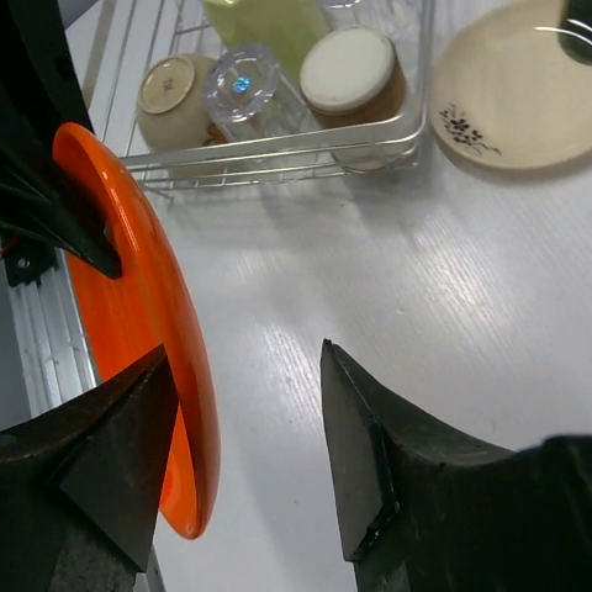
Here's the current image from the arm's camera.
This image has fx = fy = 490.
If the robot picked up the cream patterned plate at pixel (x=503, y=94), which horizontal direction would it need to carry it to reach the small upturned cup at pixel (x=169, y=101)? left
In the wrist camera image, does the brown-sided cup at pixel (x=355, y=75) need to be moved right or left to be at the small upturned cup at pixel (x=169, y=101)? left
